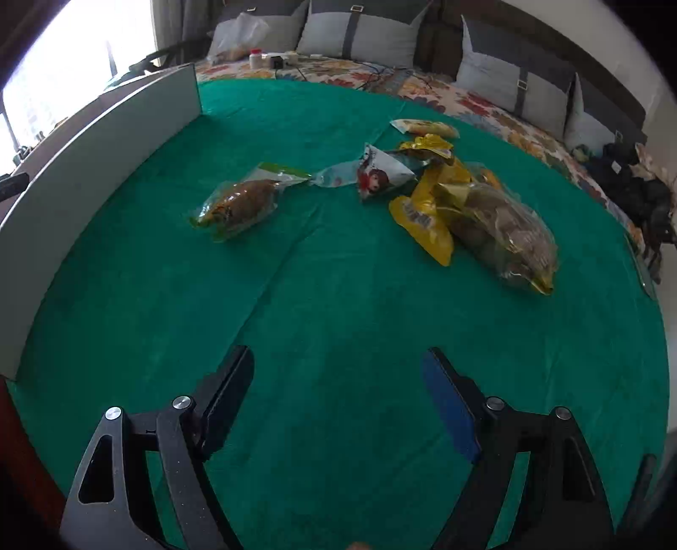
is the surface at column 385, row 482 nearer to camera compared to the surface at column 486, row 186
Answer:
Yes
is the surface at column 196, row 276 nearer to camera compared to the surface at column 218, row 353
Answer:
No
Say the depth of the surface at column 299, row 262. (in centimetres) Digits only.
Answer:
19.1
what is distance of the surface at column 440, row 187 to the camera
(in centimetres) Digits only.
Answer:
18.6
